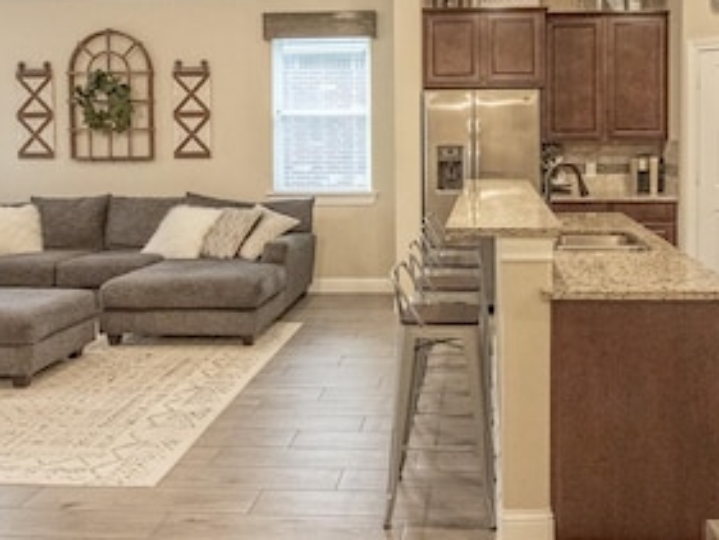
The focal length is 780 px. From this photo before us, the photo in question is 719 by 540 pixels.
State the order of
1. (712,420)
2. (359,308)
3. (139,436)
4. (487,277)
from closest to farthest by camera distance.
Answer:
(712,420) < (487,277) < (139,436) < (359,308)

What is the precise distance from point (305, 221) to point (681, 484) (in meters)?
4.34

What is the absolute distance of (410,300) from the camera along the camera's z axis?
298 centimetres

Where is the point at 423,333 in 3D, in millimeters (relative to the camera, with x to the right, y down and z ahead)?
(240, 219, 2824)

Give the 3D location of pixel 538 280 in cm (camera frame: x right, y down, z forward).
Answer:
(60, 3, 253)

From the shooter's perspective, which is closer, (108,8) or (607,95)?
(607,95)

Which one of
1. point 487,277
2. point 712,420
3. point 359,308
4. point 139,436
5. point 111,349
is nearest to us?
point 712,420

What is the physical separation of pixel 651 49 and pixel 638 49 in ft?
0.32

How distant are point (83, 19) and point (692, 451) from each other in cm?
629

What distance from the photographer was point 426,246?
4345 millimetres

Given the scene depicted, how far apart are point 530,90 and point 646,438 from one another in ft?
11.6

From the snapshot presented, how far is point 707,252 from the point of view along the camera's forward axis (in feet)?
17.4

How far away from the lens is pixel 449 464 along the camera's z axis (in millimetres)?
3327

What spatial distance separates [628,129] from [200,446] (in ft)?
12.9

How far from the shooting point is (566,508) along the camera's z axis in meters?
2.63

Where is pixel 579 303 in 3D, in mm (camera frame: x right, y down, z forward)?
(728, 106, 2519)

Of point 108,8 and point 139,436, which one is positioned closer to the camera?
point 139,436

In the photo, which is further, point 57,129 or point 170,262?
point 57,129

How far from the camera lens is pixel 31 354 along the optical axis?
4.57m

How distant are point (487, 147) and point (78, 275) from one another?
309 centimetres

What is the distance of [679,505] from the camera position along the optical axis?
256 cm

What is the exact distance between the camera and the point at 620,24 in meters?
5.62

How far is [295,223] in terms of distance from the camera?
620 centimetres
